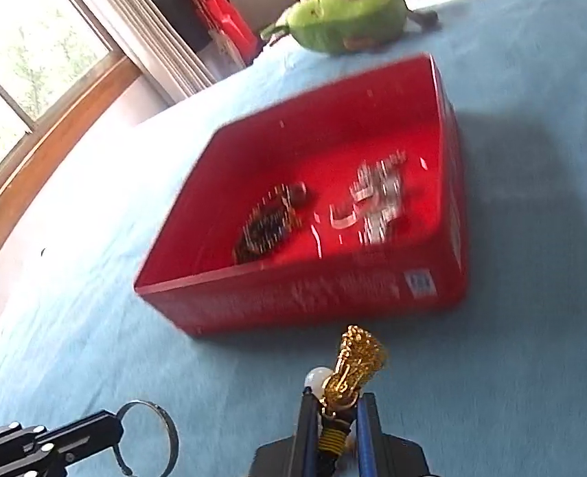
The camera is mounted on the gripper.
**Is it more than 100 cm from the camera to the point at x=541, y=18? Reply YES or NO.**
NO

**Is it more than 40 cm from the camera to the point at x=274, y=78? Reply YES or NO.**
YES

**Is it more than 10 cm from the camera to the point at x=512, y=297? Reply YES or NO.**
YES

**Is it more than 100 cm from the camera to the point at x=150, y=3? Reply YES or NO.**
YES

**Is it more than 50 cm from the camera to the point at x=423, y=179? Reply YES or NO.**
NO

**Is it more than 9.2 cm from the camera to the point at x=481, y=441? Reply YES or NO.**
YES

